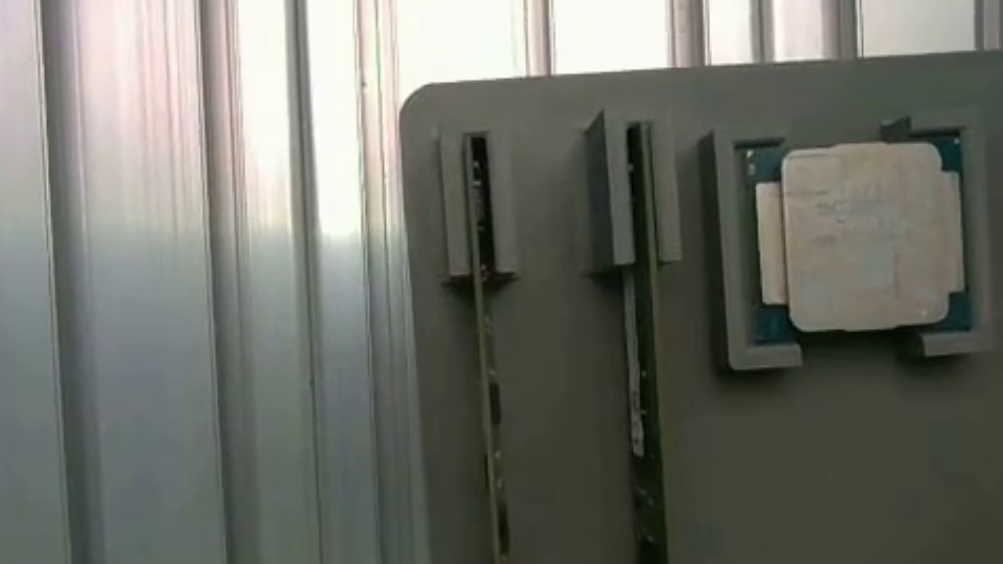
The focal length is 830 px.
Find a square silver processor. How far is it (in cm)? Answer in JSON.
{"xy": [868, 231], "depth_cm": 19.3}
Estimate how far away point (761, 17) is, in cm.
21.3
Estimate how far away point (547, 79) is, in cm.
20.5
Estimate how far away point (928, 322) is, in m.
0.194
